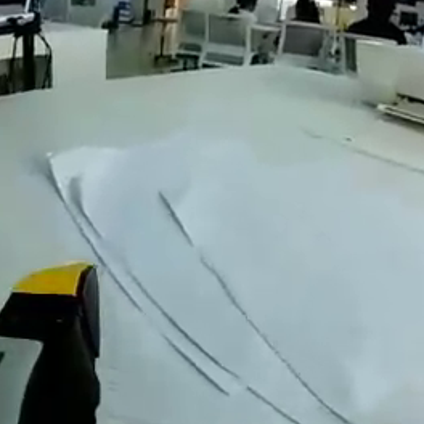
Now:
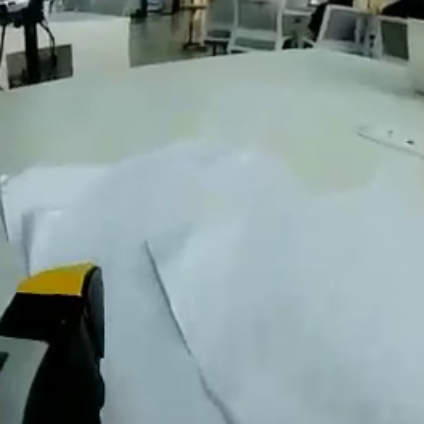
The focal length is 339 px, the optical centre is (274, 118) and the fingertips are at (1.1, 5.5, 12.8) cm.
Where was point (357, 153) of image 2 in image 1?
[307, 146]
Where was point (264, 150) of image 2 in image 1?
[236, 143]
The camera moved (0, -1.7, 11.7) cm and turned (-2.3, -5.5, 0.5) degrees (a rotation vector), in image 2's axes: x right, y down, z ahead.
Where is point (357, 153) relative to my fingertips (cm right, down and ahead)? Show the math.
Same point in image 1: (307, 146)
Lens distortion: small
Without the rotation = (307, 146) rotated by (2.3, 5.5, -0.5) degrees = (340, 132)
Disparity in y = 132 - 153 = -21 px
Pixels from centre = 132 - 118 = 14 px
Depth = (focal length * move down - pixels from centre * move ahead) / disparity = (339 * (-1.7) - 14 * 11.7) / (-21) = (-576.3 - 163.8) / (-21) = -740.1 / (-21) = 35.2 cm
Right of the camera ~ 8.9 cm
Down from the camera ~ 3.7 cm
From the fingertips = (right, down, depth) - fingertips = (8.9, 3.7, 35.2) - (1.1, 5.5, 12.8) = (7.8, -1.8, 22.4) cm
Between the fingers? no
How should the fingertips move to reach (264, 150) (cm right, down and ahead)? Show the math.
Same point in image 1: (236, 143)
Lens distortion: small
Without the rotation = (236, 143) rotated by (2.3, 5.5, -0.5) degrees = (269, 129)
Disparity in y = 129 - 150 = -21 px
Pixels from centre = 129 - 118 = 11 px
Depth = (focal length * move down - pixels from centre * move ahead) / disparity = (339 * (-1.7) - 11 * 11.7) / (-21) = (-576.3 - 128.7) / (-21) = -705 / (-21) = 33.6 cm
Right of the camera = (x - centre x) * depth / focal length = (264 - 274) * 33.6 / 339 = -1.0 cm
Down from the camera = (y - centre y) * depth / focal length = (150 - 118) * 33.6 / 339 = 3.2 cm
From the fingertips = (right, down, depth) - fingertips = (-1.0, 3.2, 33.6) - (1.1, 5.5, 12.8) = (-2.1, -2.3, 20.8) cm
Between the fingers? no
